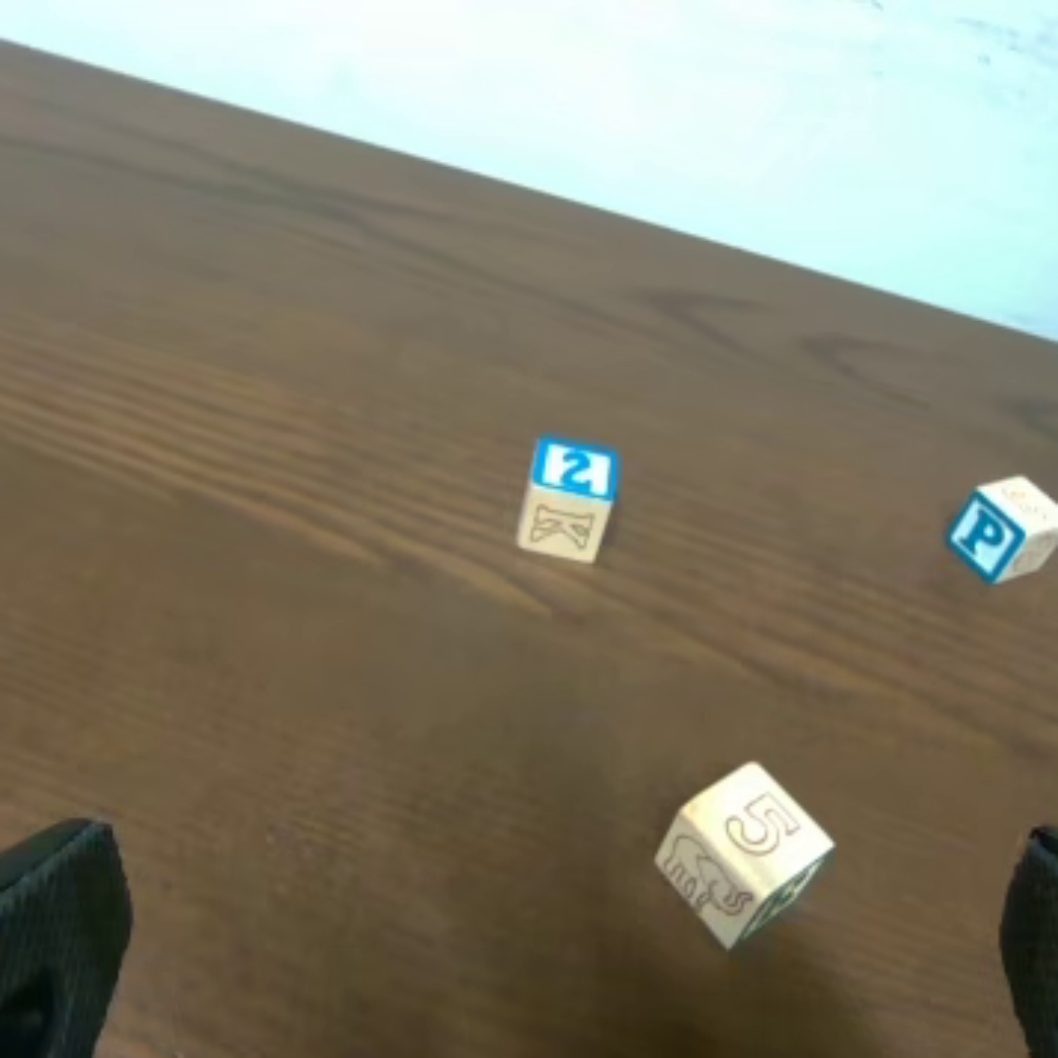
Range to the stray block at [573, 469]?
Answer: 336 millimeters
I'd like the real length of the stray block at [573, 469], please.
Answer: 40 millimeters
Would you mind estimating how wide the stray block at [573, 469] is?
Answer: 28 millimeters
